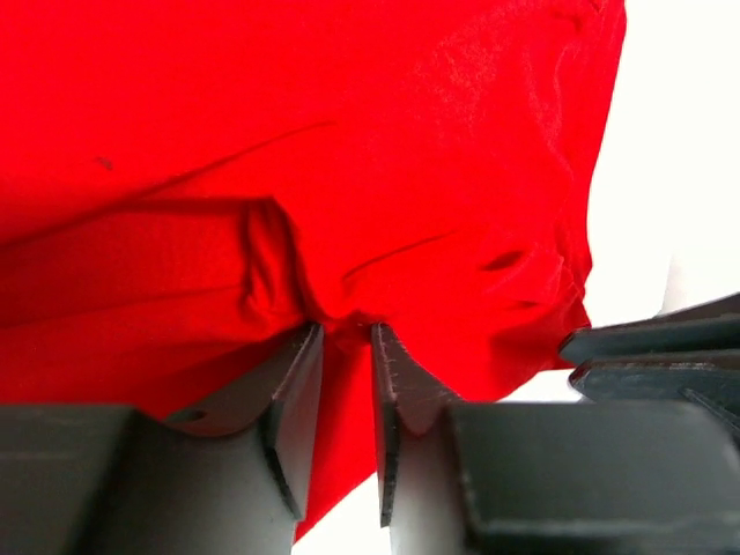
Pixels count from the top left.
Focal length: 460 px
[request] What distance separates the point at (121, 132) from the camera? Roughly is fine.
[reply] 0.09 m.
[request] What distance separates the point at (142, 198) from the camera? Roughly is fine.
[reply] 0.10 m.
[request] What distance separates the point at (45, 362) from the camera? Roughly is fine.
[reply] 0.09 m.
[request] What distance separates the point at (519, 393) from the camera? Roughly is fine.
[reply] 0.28 m.
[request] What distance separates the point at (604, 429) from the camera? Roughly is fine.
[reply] 0.03 m.
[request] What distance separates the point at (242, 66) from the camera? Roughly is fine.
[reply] 0.10 m.
